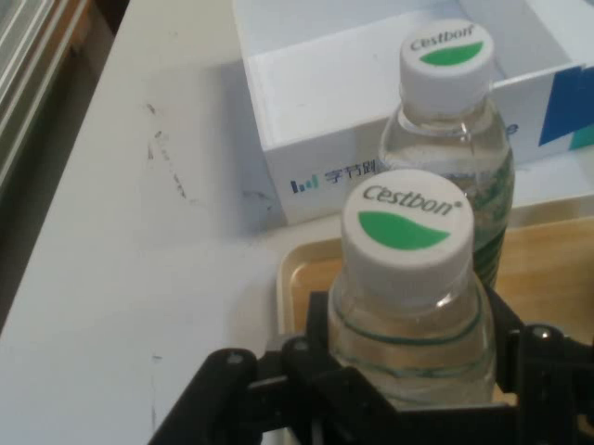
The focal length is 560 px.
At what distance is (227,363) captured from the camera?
0.429 ft

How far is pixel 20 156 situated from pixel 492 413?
647 mm

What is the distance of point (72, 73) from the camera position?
2.759 feet

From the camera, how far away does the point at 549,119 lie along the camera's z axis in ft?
1.182

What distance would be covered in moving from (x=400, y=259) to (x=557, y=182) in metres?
0.291

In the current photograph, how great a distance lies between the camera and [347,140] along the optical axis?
34.0cm

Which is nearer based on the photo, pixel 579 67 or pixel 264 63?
pixel 579 67

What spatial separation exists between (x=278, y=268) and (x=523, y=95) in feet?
0.596

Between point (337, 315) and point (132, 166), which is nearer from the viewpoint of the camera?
point (337, 315)

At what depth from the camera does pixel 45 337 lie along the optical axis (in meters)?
0.379

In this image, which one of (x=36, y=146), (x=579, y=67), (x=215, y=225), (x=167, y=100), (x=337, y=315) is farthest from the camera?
(x=36, y=146)

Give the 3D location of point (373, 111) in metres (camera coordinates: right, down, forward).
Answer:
(0.060, -0.087, 0.443)

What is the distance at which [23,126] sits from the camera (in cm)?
64.1

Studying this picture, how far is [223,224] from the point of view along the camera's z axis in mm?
408

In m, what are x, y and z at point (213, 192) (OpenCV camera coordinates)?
(-0.065, -0.022, 0.427)

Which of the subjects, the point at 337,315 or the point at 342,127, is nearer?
the point at 337,315

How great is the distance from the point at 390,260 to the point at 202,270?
27.1 centimetres

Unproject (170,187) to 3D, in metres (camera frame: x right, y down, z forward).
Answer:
(-0.099, -0.027, 0.437)

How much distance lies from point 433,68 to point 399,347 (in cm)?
9.2

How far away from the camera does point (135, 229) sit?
41.9cm

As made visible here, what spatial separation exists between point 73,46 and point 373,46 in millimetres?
496

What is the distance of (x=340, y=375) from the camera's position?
0.380 ft

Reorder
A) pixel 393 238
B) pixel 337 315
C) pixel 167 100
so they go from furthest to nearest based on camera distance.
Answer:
pixel 167 100
pixel 337 315
pixel 393 238
